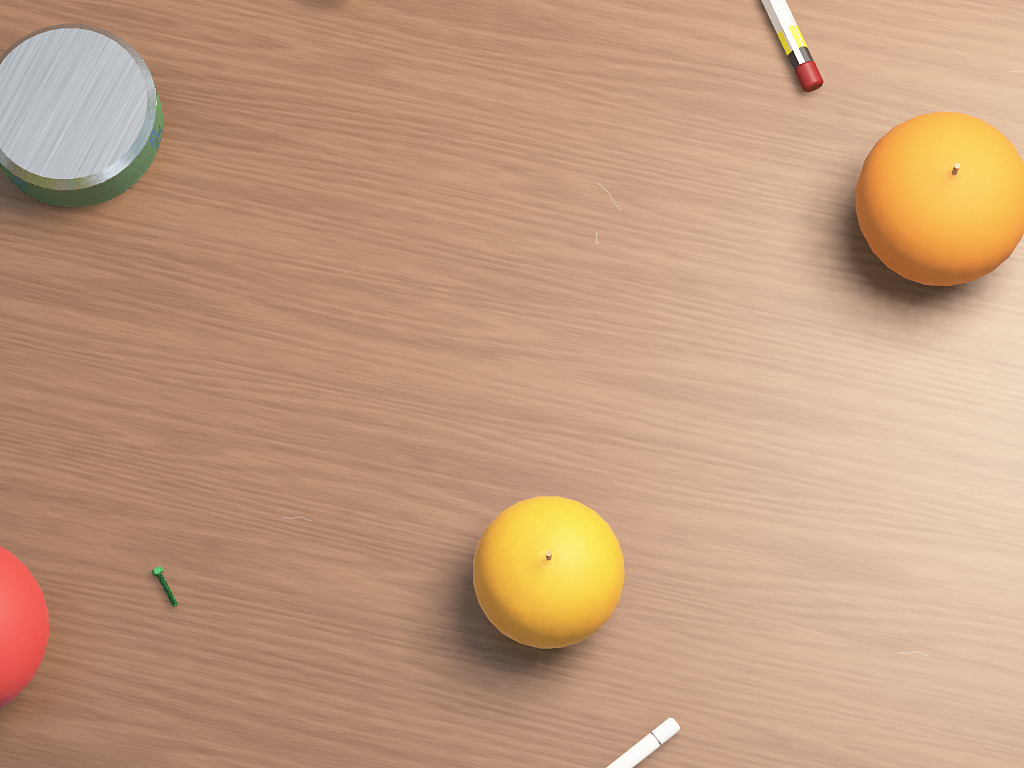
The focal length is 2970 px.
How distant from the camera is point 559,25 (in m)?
1.47

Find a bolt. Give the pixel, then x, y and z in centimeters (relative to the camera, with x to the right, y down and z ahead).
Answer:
[164, 584], at (-16.3, 9.4, 139.4)

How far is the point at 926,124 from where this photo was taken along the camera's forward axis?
54.50 inches

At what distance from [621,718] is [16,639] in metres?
0.28

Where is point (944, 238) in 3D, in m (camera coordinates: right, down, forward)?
(0.199, -0.067, 1.369)

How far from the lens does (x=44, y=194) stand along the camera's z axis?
1.43 meters

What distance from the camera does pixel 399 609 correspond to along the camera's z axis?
54.86 inches

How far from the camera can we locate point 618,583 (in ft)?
4.43

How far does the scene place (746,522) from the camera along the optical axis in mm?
1403

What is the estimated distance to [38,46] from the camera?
1.43 m

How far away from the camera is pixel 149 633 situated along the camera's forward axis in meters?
1.39

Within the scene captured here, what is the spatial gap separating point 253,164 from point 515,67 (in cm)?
13.8

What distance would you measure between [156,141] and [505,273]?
18.1 cm

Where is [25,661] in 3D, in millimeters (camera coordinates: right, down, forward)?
(-219, 125, 1335)

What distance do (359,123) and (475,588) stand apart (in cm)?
24.9
